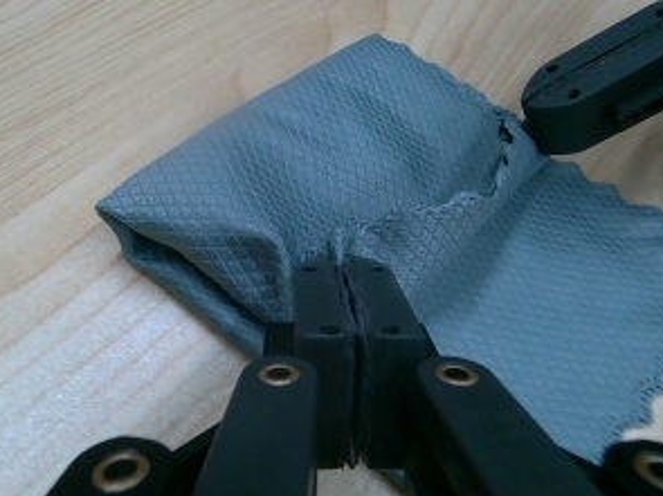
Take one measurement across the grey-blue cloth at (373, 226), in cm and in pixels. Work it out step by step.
True size ~ 13.5 cm
Opposite edges: (204, 130), (659, 389)
Apparent size = sqrt((659 - 204)**2 + (389 - 130)**2) = 524 px
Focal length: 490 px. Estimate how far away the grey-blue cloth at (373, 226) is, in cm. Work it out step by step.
Depth = focal length * true size / apparent size = 490 * 13.5 / 524 = 12.6 cm
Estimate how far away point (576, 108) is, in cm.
13.0
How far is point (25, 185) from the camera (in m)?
0.137
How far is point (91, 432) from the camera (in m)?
0.106
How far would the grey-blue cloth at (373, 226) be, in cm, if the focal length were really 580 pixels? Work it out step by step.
Depth = focal length * true size / apparent size = 580 * 13.5 / 524 = 14.9 cm
